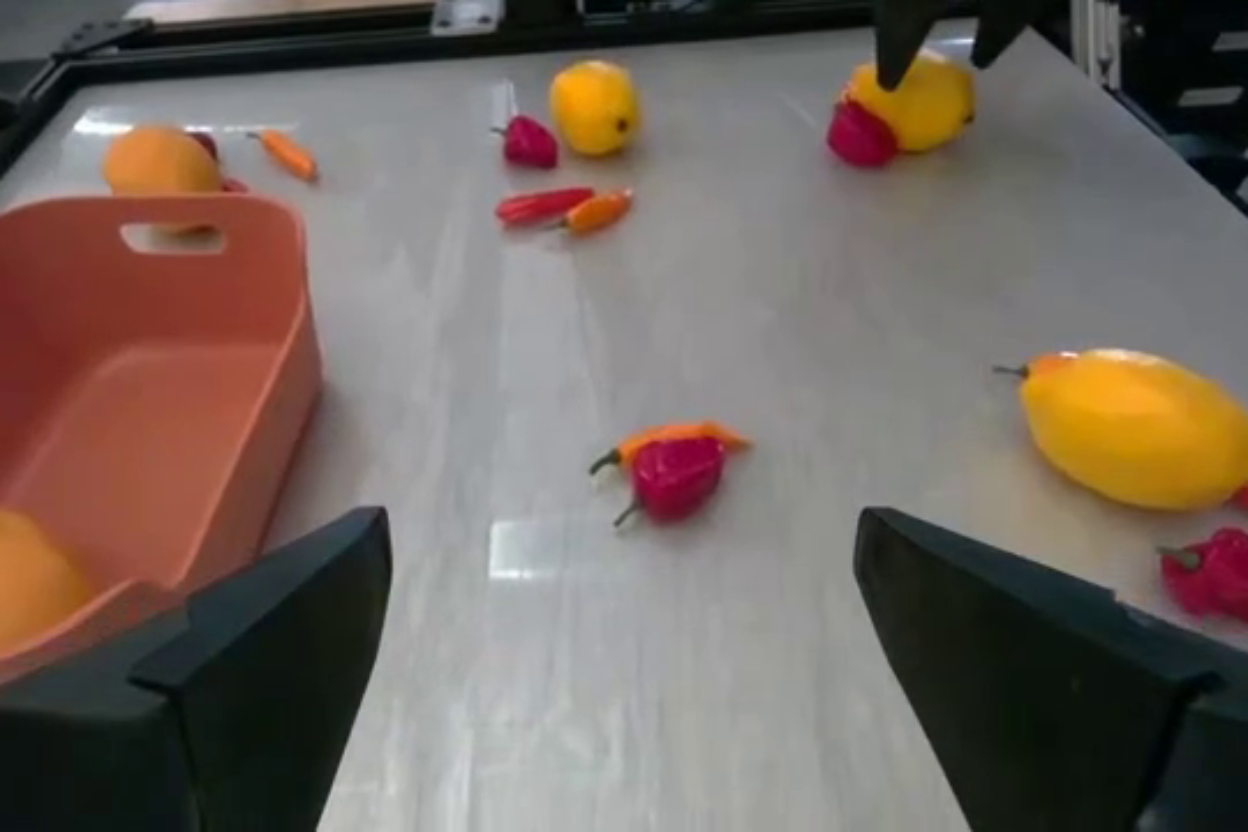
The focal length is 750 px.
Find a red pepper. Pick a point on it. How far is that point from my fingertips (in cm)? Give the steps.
Where the fingertips would meet: pixel (630, 553), depth ≈ 11.0 cm
Red pepper: pixel (1226, 576), depth ≈ 22.8 cm
Forward = object depth − fingertip depth = 22.8 − 11.0 = 11.8 cm
Right of the fingertips ≈ 19.5 cm
Down from the fingertips ≈ 2.8 cm
Distance = √(forward² + right² + down²) = √(11.8² + 19.5² + 2.8²) = 23.0 cm
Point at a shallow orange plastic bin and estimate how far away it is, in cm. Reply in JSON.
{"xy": [75, 382], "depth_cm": 34.2}
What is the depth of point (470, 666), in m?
0.251
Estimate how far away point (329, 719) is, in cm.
8.5
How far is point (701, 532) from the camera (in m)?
0.279
